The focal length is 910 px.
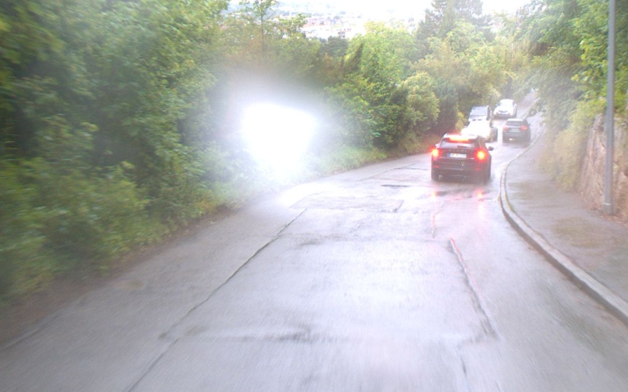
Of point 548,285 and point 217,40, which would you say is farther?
point 217,40

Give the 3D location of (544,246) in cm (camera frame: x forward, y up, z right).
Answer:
(1201, -65, 310)

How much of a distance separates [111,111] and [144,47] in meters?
0.95

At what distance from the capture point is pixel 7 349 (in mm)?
6876

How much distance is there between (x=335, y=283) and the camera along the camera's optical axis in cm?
954

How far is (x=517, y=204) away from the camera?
18.7 meters

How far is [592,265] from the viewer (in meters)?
9.69

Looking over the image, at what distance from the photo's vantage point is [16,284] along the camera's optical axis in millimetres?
8003

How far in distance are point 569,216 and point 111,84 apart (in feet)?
25.4

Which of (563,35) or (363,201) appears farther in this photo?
(563,35)

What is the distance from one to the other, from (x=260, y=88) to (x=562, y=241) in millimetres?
13304

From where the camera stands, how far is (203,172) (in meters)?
16.9

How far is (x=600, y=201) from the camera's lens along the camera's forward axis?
17.3 meters

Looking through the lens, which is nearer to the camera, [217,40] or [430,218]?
[430,218]

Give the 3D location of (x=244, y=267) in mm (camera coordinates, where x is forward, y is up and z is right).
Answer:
(10699, -791, -808)

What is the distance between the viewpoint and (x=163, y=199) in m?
13.5

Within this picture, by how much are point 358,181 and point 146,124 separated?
50.0ft

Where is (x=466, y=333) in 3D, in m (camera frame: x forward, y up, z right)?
(7.03, -1.02, 1.18)

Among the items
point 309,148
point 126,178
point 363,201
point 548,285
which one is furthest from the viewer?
point 309,148

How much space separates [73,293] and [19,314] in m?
1.17

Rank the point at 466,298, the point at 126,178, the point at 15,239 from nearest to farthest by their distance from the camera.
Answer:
the point at 15,239 → the point at 466,298 → the point at 126,178

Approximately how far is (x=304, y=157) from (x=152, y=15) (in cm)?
1541

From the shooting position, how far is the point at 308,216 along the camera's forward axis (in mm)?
17192
